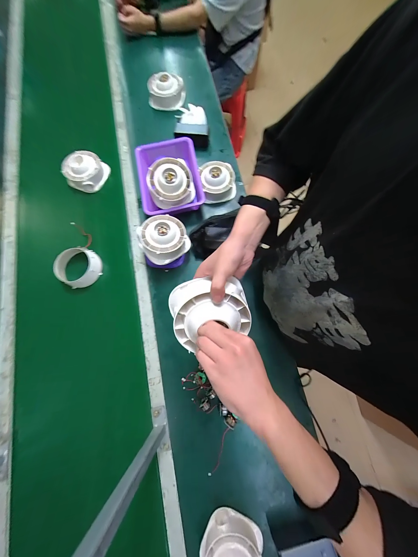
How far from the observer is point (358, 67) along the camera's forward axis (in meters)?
0.196

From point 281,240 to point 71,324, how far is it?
0.774m

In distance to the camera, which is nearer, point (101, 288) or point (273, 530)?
point (273, 530)

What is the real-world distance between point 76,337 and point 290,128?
0.863 m

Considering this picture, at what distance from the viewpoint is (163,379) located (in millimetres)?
566

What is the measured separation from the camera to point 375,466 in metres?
0.997

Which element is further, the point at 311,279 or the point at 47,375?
the point at 47,375

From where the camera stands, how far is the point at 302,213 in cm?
29.2

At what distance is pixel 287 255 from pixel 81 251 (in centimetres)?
62.0

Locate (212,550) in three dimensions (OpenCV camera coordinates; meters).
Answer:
(0.008, 0.621, 0.440)

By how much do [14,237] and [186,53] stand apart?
1224 mm

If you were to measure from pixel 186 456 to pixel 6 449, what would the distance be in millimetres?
493

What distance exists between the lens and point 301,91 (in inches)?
79.35

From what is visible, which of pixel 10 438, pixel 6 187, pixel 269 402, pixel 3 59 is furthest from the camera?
pixel 3 59

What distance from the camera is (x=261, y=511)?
501 millimetres

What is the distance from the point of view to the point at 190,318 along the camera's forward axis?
0.315 m

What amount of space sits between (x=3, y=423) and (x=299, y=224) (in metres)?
0.906

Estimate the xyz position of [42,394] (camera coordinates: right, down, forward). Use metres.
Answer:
(-0.522, 0.362, 0.606)

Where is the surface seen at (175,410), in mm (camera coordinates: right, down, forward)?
(-96, 373, 546)

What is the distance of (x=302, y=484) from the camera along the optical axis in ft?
0.643

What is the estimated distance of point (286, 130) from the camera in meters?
0.285

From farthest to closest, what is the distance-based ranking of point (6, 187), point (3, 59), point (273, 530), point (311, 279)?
point (3, 59), point (6, 187), point (273, 530), point (311, 279)
